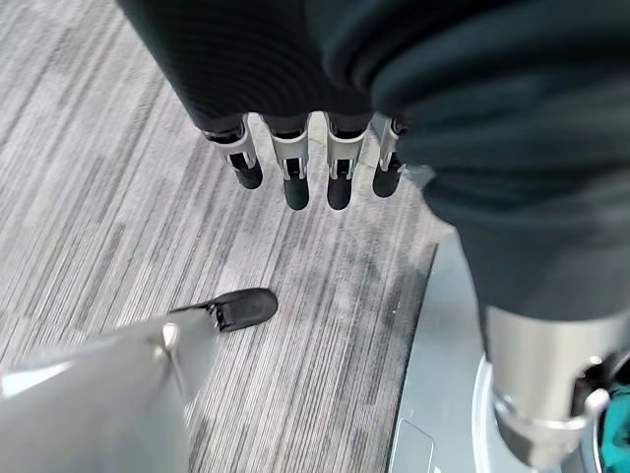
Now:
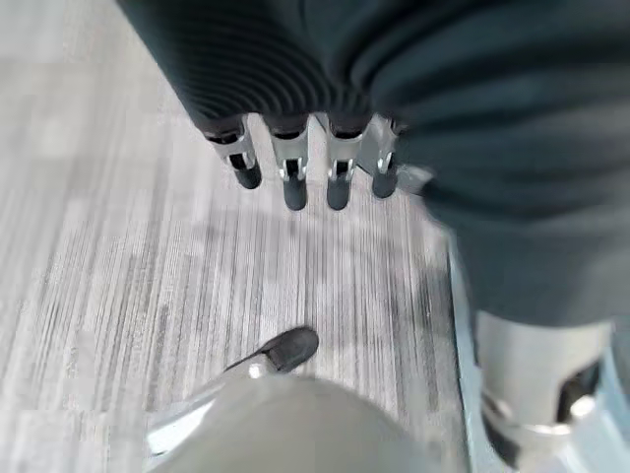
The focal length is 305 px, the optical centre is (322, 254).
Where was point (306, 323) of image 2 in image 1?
[270, 287]
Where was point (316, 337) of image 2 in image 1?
[276, 303]
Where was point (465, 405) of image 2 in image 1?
[401, 406]
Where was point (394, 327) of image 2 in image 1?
[356, 315]
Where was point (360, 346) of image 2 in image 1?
[318, 324]
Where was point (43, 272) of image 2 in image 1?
out of view
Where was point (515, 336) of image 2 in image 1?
moved
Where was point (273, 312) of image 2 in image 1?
[238, 266]
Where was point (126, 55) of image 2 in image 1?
out of view
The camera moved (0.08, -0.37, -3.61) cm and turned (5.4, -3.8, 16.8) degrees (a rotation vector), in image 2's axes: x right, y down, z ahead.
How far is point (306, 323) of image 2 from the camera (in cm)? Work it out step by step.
In image 1: (270, 287)
Lens distortion: small
With the camera's turn undone = (270, 287) rotated by (-5.4, 3.8, -16.8) degrees = (306, 327)
Shift in y = 327 − 323 = 4 px, too small to triangulate
Depth ≈ 53.1 cm
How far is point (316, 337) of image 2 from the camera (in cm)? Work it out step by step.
In image 1: (276, 303)
Lens distortion: small
With the camera's turn undone = (276, 303) rotated by (-5.4, 3.8, -16.8) degrees = (316, 341)
Shift in y = 341 − 337 = 4 px, too small to triangulate
Depth ≈ 52.4 cm
